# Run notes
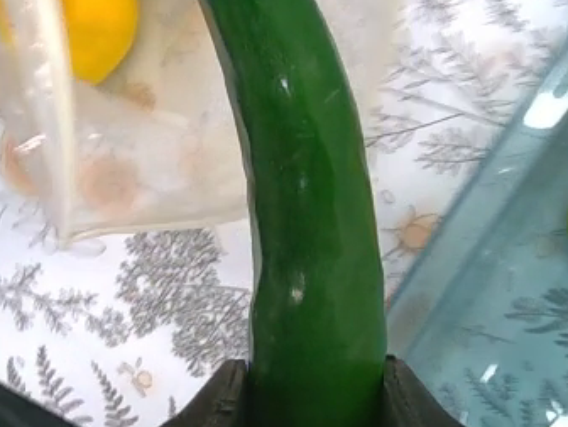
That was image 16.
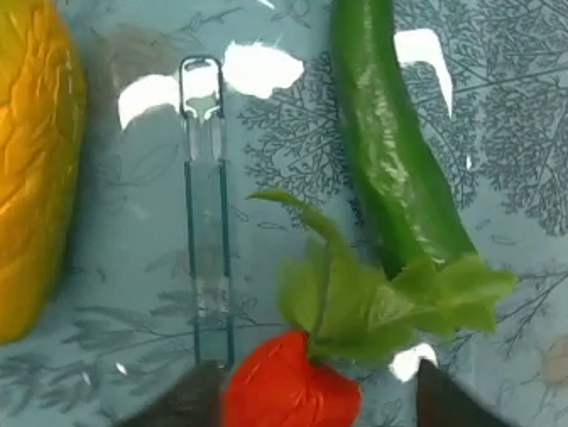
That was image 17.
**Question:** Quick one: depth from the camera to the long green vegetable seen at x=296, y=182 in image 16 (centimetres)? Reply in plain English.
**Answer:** The z-distance from the camera to the long green vegetable seen at x=296, y=182 in image 16 is 12 centimeters.

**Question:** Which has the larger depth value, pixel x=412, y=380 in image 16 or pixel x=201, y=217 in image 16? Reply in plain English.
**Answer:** Between pixel x=412, y=380 in image 16 and pixel x=201, y=217 in image 16, the object deeper in the scene is pixel x=201, y=217 in image 16.

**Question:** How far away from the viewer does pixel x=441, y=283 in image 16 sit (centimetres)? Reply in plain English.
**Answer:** In camera coordinates, pixel x=441, y=283 in image 16 has a depth of 27 centimeters.

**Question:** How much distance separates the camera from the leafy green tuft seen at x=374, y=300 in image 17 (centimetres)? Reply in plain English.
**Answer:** In camera coordinates, the leafy green tuft seen at x=374, y=300 in image 17 has a depth of 18 centimeters.

